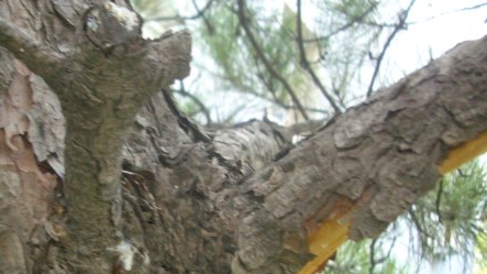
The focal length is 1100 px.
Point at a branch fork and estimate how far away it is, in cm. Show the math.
Pixel: (96, 100)
Edges: (91, 8), (104, 248)
Size in the image = √((104 − 91)² + (248 − 8)²) = 240 px
True size ≈ 16.0 cm
Depth = focal length × true size / size in the image = 1100 × 16.0 / 240 = 73.3 cm
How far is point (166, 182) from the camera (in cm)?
83.0
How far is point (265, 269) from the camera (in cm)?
78.5
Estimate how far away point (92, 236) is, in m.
0.780
